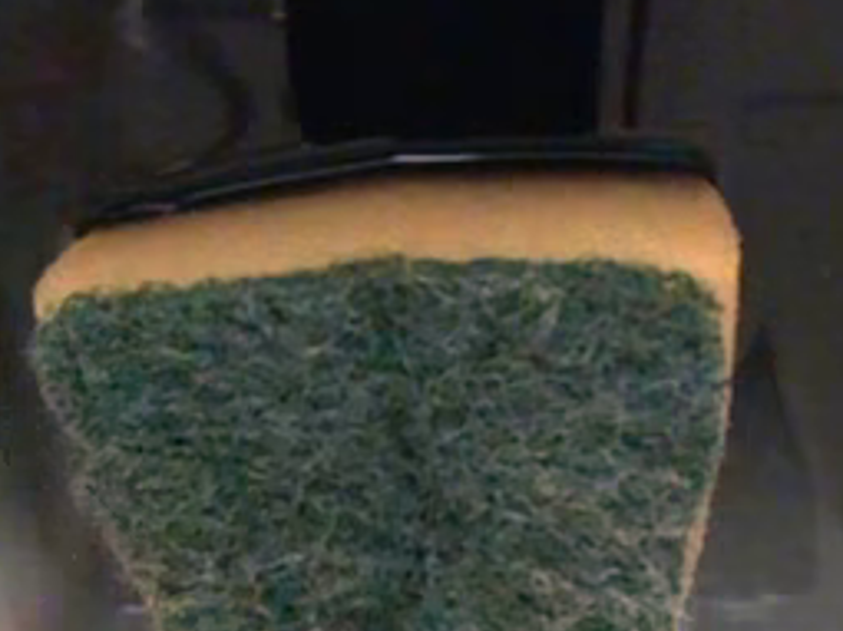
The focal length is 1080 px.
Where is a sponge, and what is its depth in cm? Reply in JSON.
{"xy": [381, 374], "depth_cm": 7.4}
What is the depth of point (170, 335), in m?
0.074
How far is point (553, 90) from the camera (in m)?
0.098
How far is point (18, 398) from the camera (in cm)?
10.4
